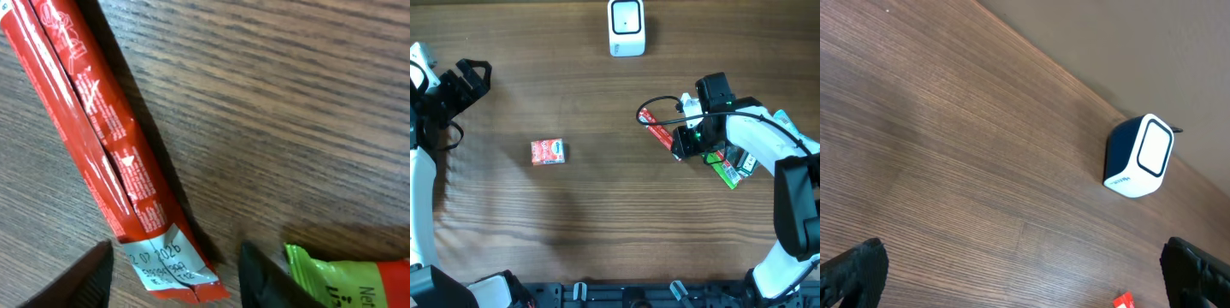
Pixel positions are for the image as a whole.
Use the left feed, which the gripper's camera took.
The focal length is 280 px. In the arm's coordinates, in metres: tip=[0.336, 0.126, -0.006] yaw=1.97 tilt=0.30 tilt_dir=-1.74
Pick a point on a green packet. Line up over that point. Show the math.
Green packet: at (357, 275)
Going straight down, the gripper lands at: (175, 255)
Offset right in the image ~ 0.052 m
Offset up in the image ~ 0.010 m, after correcting for the viewing angle (in raw pixels, the point is below the landing spot)
Image right, in the arm's axes = (cos(yaw), sin(yaw)) = (cos(1.97), sin(1.97)) = (-0.389, 0.921)
Image up, in the arm's axes = (-sin(yaw), cos(yaw)) = (-0.921, -0.389)
Move = offset right * image right + offset up * image up = 0.052 * (-0.389, 0.921) + 0.010 * (-0.921, -0.389) = (-0.029, 0.044) m
New position = tip + move = (0.336, 0.126) + (-0.029, 0.044) = (0.307, 0.170) m
Length of the move = sqrt((-0.029)**2 + 0.044**2) = 0.053 m
Lined up already (within 0.02 m)? 0.053 >= 0.02, so no
